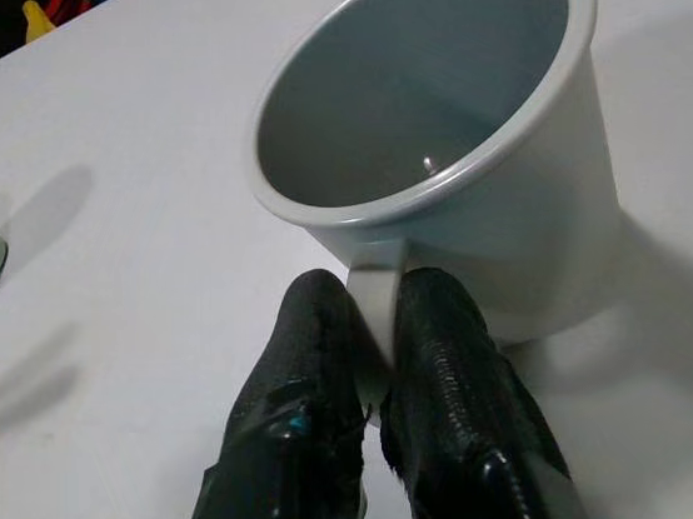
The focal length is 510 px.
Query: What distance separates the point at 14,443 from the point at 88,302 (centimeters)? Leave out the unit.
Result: 8.1
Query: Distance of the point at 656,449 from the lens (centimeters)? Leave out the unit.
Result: 13.1
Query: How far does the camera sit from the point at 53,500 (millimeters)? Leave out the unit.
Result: 227
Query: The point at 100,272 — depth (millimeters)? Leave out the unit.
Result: 306
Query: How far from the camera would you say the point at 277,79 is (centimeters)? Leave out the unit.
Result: 13.4
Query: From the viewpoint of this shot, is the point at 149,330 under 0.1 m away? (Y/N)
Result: N
